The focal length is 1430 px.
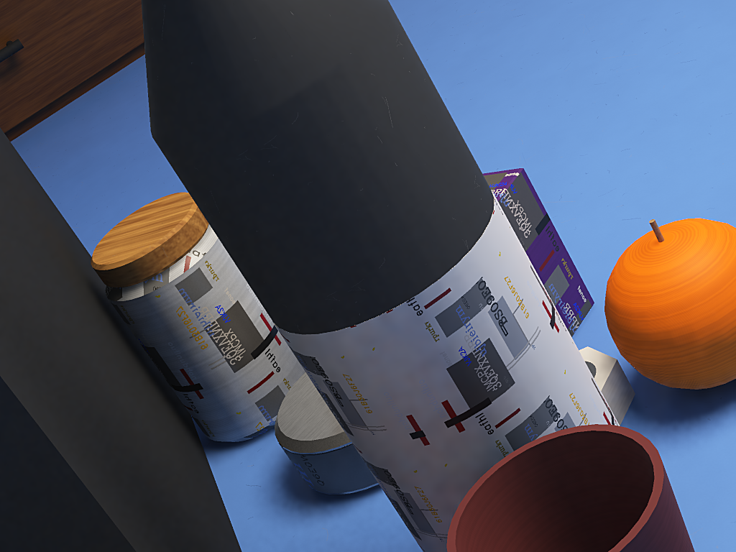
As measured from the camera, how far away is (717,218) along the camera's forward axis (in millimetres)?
712

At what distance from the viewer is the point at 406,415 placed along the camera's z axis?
47.6cm

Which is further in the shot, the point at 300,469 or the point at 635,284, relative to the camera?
the point at 300,469

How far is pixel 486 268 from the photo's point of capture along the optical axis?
0.467m

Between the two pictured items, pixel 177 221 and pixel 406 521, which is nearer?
pixel 406 521

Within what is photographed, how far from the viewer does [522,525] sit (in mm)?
473

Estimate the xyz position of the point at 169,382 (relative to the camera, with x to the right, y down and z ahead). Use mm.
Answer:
(-105, 56, 755)

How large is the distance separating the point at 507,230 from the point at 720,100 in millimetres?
374

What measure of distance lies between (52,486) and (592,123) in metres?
0.519

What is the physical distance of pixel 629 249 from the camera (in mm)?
598

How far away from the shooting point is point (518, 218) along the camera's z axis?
66.4cm

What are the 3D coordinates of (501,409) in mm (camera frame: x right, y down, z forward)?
(45, 45, 478)

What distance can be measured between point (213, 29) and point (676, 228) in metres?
0.244

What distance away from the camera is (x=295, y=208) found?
1.440 ft

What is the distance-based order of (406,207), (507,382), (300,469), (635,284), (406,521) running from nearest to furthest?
(406,207), (507,382), (406,521), (635,284), (300,469)

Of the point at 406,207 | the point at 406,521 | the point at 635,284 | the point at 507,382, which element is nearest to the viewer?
the point at 406,207

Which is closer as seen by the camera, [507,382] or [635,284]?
[507,382]

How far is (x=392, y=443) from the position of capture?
1.596 ft

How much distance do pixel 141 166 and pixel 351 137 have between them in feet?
2.796

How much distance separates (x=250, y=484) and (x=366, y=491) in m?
0.082

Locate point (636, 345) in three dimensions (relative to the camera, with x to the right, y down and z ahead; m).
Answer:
(0.109, 0.028, 0.582)

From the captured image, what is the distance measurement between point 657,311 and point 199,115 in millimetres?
225

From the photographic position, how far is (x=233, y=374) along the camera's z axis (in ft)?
2.424
